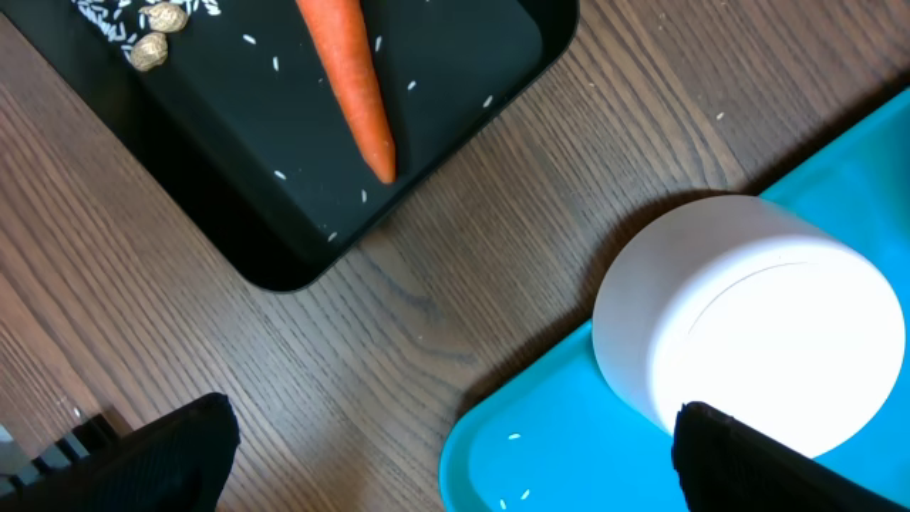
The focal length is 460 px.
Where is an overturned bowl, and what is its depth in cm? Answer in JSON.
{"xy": [747, 320], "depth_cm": 16.8}
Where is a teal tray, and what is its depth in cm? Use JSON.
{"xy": [541, 441], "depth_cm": 24.5}
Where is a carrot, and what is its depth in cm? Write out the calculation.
Pixel: (349, 86)
Edge pixels: (334, 96), (377, 78)
Apparent size = √((377 - 334)² + (96 - 78)²) = 47 px
Actual size ≈ 2.2 cm
Distance from the camera = focal length × actual size / apparent size = 460 × 2.2 / 47 = 21.5 cm
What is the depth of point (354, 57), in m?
0.207
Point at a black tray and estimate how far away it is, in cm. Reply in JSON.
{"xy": [469, 86], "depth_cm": 22.3}
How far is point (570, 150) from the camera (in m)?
0.227
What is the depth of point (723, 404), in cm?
17.5
